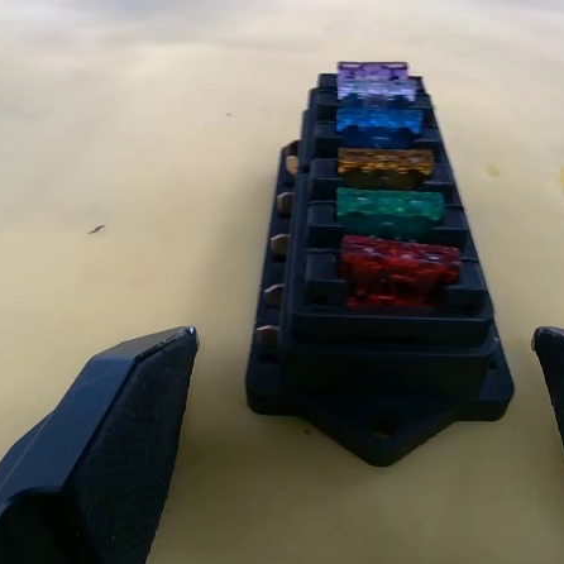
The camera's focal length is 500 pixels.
What is the longest measurement of the blue fuse near [363, 127]? Answer: 2 centimetres end to end.
Pick the farther one: the green fuse near [383, 214] or the blue fuse near [363, 127]. Answer: That's the blue fuse.
What distance is there between the green fuse near [383, 214] and the blue fuse near [363, 127]? Answer: Somewhere around 3 centimetres.
